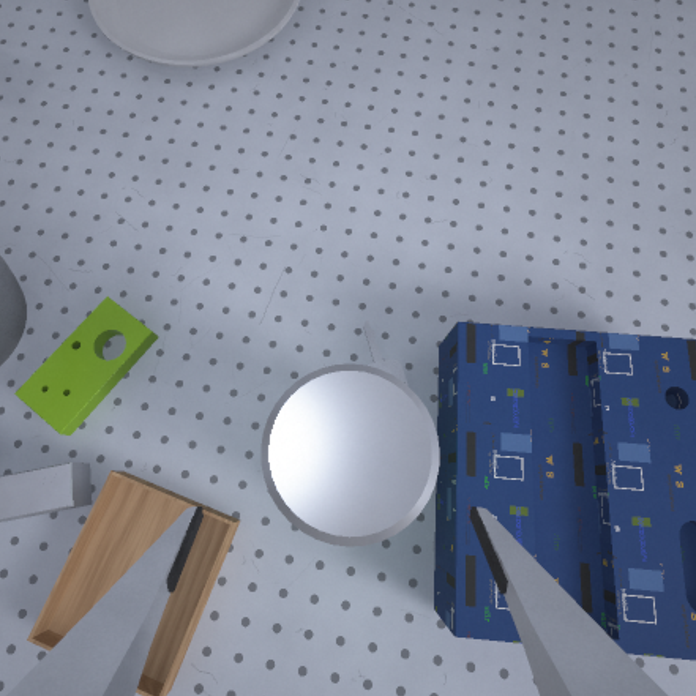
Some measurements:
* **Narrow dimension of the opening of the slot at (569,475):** 3.8 centimeters
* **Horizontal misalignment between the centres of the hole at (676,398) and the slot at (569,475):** 7.6 centimeters
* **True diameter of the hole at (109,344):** 2.1 centimeters
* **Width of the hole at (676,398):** 1.3 centimeters
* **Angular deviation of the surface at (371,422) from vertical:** 90 degrees
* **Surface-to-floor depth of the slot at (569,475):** 1.1 centimeters
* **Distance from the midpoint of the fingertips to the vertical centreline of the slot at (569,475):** 12.3 centimeters
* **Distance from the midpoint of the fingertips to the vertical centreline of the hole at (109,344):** 17.8 centimeters
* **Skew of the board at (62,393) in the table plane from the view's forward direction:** 32 degrees
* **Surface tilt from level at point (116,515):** 1 degree
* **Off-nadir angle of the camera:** 16 degrees
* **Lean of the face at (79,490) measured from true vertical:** 1 degree
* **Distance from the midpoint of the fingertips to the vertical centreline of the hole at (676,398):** 19.4 centimeters
